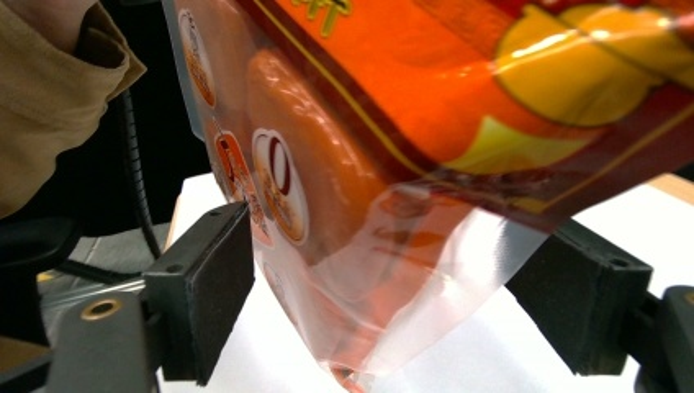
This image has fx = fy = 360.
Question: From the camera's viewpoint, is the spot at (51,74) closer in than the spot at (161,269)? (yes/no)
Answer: No.

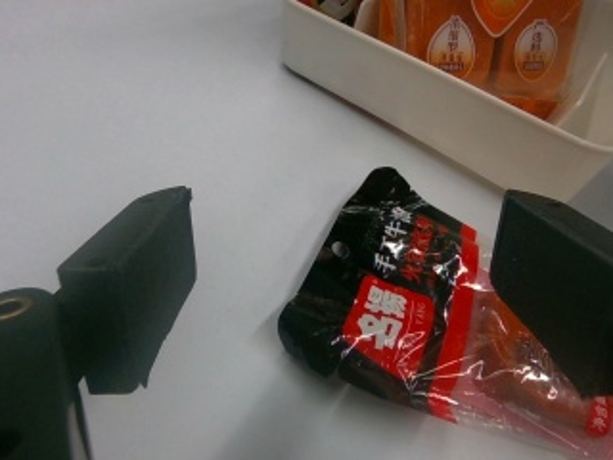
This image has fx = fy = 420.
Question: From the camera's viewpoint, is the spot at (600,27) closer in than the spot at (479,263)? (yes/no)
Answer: No.

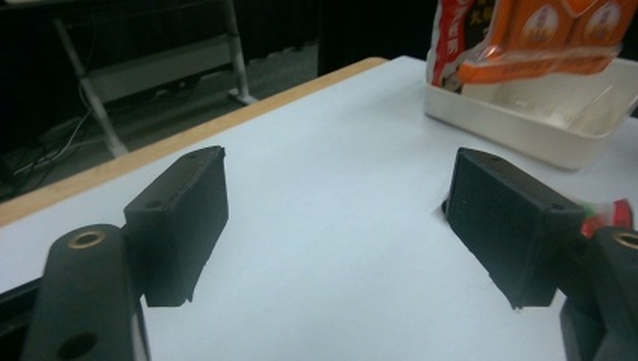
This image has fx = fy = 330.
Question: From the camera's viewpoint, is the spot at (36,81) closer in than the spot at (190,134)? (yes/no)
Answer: No.

